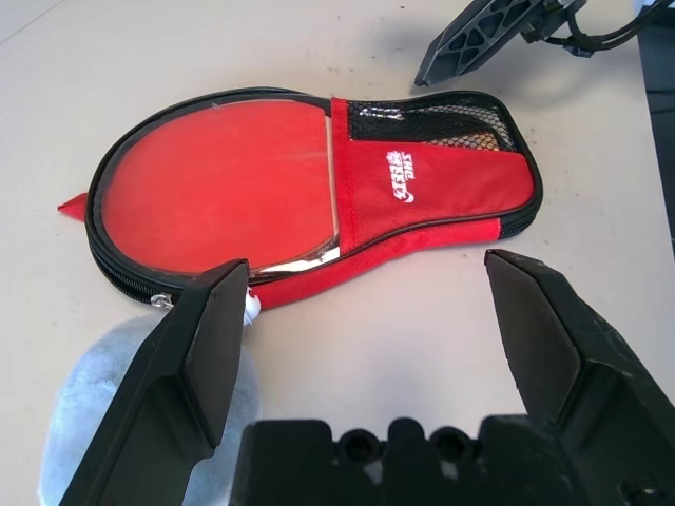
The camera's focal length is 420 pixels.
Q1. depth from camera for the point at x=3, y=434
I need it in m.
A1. 0.195 m or so.

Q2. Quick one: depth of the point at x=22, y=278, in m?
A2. Approximately 0.246 m.

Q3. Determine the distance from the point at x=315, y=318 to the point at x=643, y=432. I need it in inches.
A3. Roughly 7.0 in in a straight line.

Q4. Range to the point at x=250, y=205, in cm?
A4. It's roughly 26.5 cm from the lens.

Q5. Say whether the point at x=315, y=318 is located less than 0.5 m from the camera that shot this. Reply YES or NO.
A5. YES

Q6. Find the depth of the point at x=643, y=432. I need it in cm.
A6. I'd say 6.4 cm.

